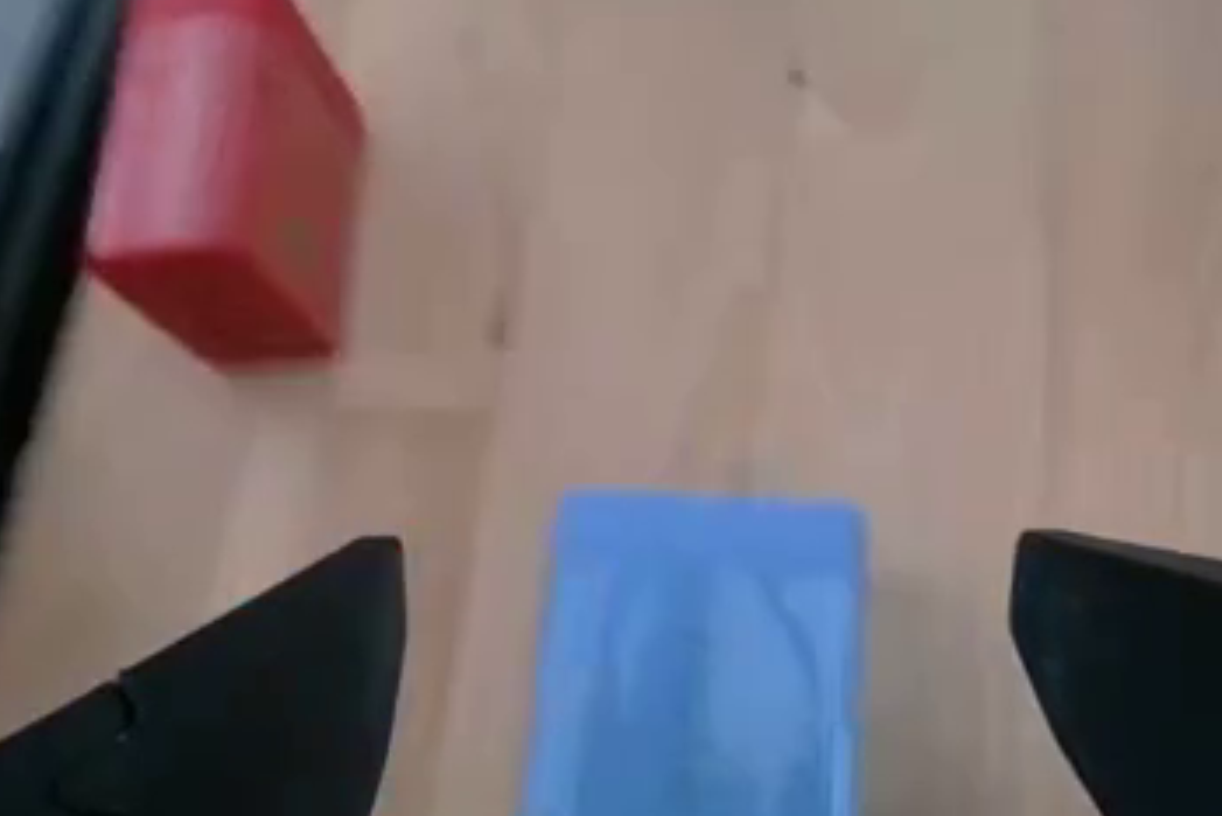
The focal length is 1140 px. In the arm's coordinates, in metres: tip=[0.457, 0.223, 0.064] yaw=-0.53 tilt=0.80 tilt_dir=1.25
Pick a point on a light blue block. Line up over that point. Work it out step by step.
Light blue block: at (691, 698)
Going straight down, the gripper lands at: (767, 674)
Offset right in the image ≈ -0.010 m
Offset up in the image ≈ -0.002 m
Image right, in the arm's axes = (cos(yaw), sin(yaw)) = (cos(-0.53), sin(-0.53)) = (0.863, -0.506)
Image up, in the arm's axes = (-sin(yaw), cos(yaw)) = (0.506, 0.863)
Move = offset right × image right + offset up × image up = -0.010 × (0.863, -0.506) + (-0.002) × (0.506, 0.863) = (-0.010, 0.003) m
Target = tip + move = (0.457, 0.223) + (-0.010, 0.003) = (0.447, 0.226) m
Distance to move = √((-0.010)² + 0.003²) = 0.010 m
Lined up to begin with (within 0.02 m)? 0.010 < 0.02, so yes
